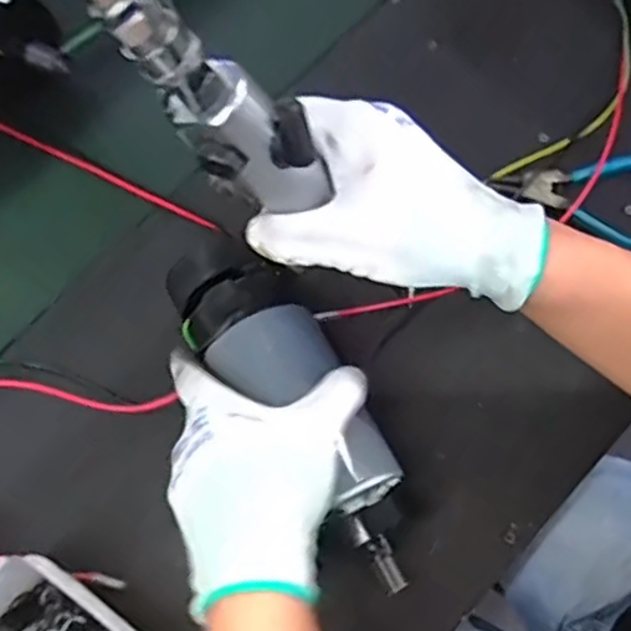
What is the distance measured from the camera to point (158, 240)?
1.621ft

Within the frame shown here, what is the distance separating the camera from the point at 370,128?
0.35 meters

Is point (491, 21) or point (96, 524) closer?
point (96, 524)

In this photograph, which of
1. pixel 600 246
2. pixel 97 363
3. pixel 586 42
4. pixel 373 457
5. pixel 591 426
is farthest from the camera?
pixel 586 42

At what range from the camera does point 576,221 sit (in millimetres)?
483

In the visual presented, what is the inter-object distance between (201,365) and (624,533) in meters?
0.38

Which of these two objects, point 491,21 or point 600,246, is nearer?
point 600,246

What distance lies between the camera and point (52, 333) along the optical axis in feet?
1.67

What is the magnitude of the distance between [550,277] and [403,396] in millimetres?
157

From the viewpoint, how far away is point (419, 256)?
34.3cm

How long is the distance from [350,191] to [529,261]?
9.2 cm

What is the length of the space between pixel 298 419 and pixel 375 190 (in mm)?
122

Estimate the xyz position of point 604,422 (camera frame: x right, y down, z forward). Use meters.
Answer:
(0.194, 0.072, 0.443)

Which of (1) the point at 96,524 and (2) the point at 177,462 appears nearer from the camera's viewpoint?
(2) the point at 177,462

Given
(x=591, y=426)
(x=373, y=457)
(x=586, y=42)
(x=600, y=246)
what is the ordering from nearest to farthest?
1. (x=600, y=246)
2. (x=373, y=457)
3. (x=591, y=426)
4. (x=586, y=42)

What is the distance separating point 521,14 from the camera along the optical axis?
21.94 inches

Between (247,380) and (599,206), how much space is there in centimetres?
27.3

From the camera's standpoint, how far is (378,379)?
0.46 metres

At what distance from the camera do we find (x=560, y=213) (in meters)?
0.48

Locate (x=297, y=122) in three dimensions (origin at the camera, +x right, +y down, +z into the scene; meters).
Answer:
(-0.005, -0.081, 0.319)

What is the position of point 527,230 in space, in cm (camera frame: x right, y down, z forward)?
(10.5, -4.1, 33.8)

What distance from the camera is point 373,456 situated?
39.8 cm

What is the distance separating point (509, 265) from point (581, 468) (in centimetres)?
19.0
